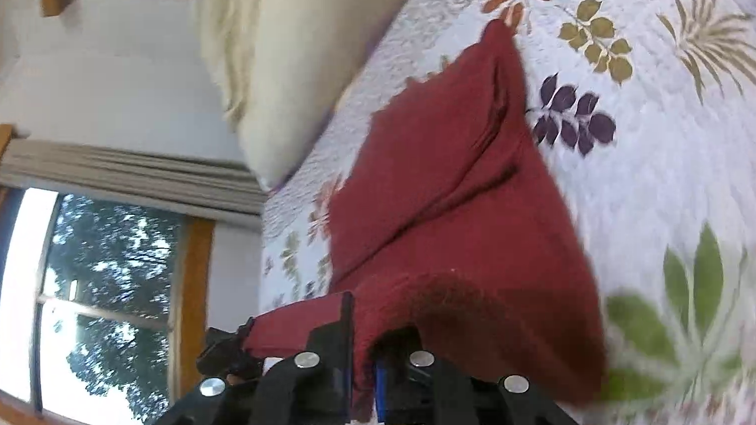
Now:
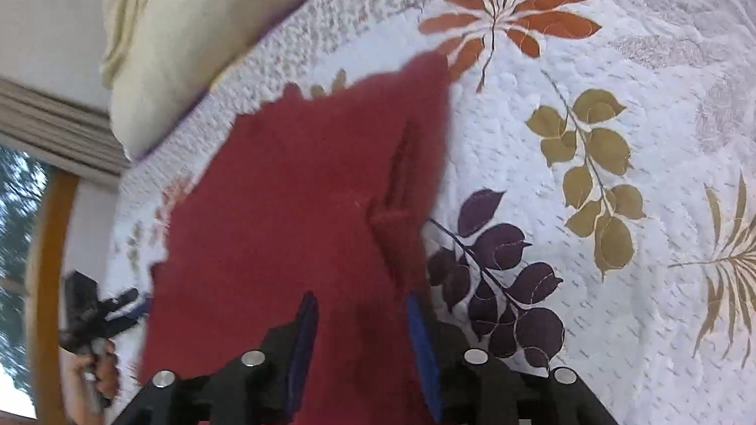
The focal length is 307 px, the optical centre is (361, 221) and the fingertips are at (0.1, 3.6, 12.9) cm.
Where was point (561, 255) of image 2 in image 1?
[595, 85]
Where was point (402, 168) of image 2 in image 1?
[501, 87]
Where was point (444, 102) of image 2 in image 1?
[513, 47]
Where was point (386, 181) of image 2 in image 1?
[495, 97]
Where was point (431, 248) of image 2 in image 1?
[533, 124]
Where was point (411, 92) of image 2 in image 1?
[492, 48]
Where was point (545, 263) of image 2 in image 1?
[588, 92]
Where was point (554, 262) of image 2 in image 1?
[592, 89]
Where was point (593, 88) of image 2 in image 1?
[582, 1]
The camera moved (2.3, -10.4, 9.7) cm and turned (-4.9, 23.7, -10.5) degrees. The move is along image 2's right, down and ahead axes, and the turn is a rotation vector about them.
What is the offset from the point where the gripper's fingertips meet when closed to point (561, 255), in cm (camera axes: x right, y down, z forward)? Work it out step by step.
In image 1: (595, 85)
Lens distortion: too large to triangulate
Depth by eye ≈ 11.5 cm
Right of the camera ≈ 8.9 cm
Down from the camera ≈ 1.5 cm
Offset = (right, down, depth) − fingertips = (8.9, 1.5, 11.5) − (0.1, 3.6, 12.9) = (8.8, -2.1, -1.4) cm
Would the fingertips close on that exact spot? no
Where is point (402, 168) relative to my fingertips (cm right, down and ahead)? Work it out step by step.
In image 1: (501, 87)
Lens distortion: too large to triangulate
Depth by eye ≈ 18.0 cm
Right of the camera = (x − centre x) × depth / focal length = (402 − 361) × 18.0 / 307 = 2.4 cm
Down from the camera = (y − centre y) × depth / focal length = (168 − 221) × 18.0 / 307 = -3.1 cm
Offset = (right, down, depth) − fingertips = (2.4, -3.1, 18.0) − (0.1, 3.6, 12.9) = (2.3, -6.7, 5.1) cm
Would the fingertips close on that exact spot? no
